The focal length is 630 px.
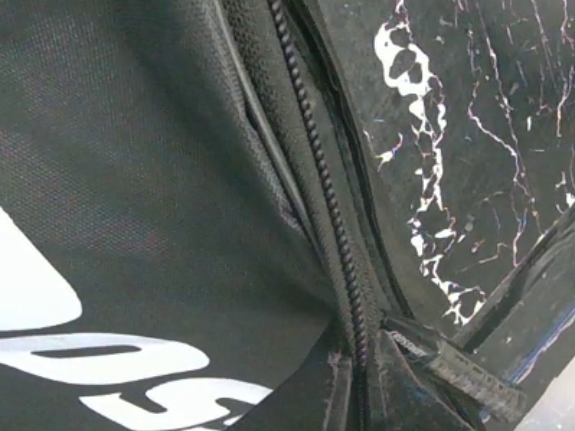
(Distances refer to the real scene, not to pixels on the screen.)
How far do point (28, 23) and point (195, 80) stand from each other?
0.155 feet

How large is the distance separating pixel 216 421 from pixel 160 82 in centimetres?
14.4

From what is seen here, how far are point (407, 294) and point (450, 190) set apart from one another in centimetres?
6.3

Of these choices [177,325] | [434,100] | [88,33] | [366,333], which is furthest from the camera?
[434,100]

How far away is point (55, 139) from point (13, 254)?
0.127ft

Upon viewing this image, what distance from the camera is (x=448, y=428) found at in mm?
82

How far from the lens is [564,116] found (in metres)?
0.370

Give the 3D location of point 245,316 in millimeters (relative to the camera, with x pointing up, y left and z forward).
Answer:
(-39, 16, 244)

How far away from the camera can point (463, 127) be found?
324 millimetres

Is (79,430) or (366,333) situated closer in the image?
(366,333)

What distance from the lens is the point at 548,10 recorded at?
0.329 meters

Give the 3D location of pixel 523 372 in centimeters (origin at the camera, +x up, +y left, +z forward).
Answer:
(-12.1, -18.2, 45.6)

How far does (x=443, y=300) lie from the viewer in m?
0.366

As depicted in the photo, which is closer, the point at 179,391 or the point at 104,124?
the point at 104,124

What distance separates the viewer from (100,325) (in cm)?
22.6

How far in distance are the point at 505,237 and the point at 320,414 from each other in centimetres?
32.1

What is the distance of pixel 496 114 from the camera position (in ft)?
1.100

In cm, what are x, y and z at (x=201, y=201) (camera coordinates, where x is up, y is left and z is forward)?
(0.5, 2.9, 22.0)

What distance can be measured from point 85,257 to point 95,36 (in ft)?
0.231

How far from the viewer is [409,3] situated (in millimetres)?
278

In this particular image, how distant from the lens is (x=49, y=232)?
21.0cm

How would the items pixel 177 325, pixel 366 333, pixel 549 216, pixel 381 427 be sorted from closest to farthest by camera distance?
pixel 381 427 < pixel 366 333 < pixel 177 325 < pixel 549 216

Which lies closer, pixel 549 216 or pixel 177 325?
pixel 177 325
